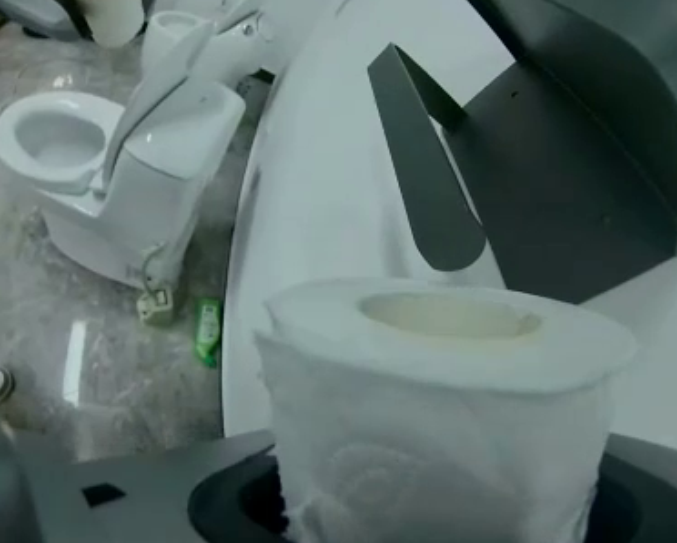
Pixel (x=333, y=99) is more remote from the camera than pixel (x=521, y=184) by 14.1 inches.
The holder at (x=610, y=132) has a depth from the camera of 3.3 inches.
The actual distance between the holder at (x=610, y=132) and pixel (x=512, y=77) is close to 3.6 inches.
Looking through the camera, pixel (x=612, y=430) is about 2.5 inches away.
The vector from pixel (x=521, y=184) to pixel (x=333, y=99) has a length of 18.3 inches.
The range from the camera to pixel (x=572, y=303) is 3.6 inches.
